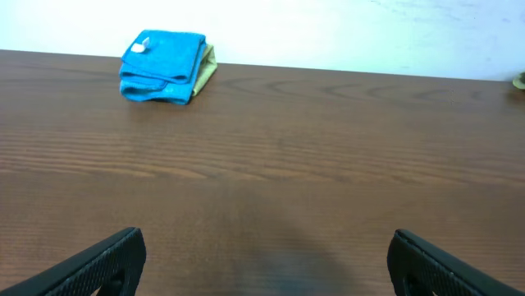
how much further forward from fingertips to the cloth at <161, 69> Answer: 37.6 cm.
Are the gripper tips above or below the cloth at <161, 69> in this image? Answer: Below.
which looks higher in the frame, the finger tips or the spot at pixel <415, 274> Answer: The finger tips.
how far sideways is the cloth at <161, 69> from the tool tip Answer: Left: 17.0 cm.
